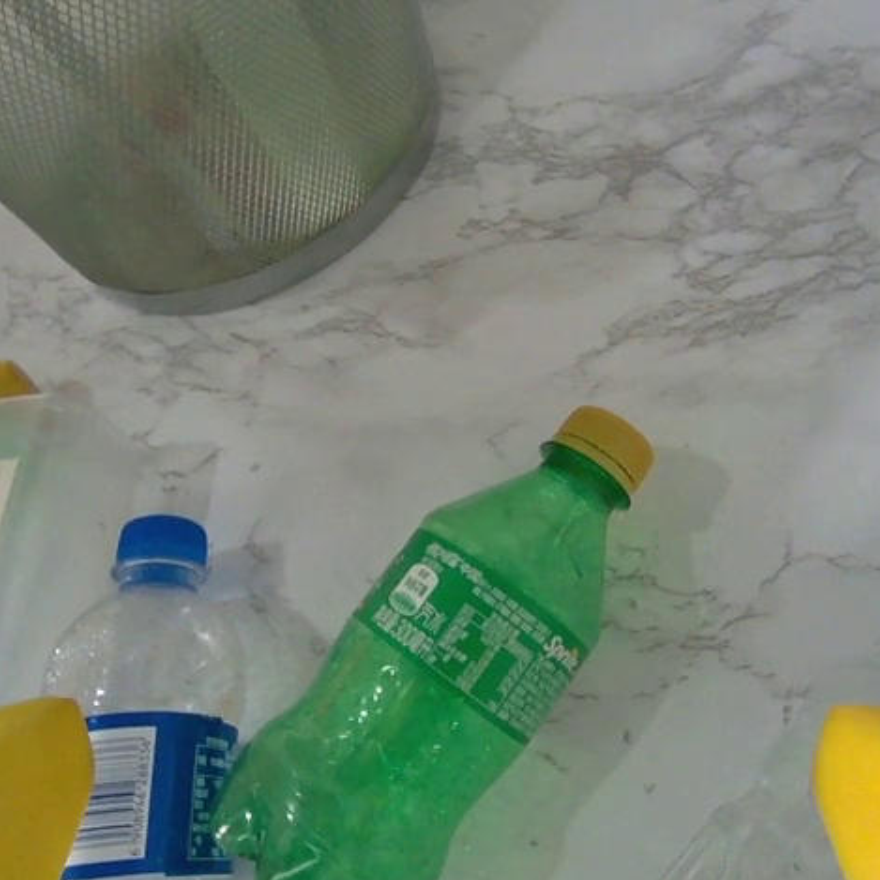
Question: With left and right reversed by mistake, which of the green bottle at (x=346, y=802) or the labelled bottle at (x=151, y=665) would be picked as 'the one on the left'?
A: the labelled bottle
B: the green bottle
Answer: B

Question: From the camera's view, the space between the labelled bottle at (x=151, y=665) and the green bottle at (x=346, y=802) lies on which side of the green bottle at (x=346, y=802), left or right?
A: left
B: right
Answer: A

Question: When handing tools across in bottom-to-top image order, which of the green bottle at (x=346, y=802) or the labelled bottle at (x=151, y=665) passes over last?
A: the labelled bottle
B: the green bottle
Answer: A

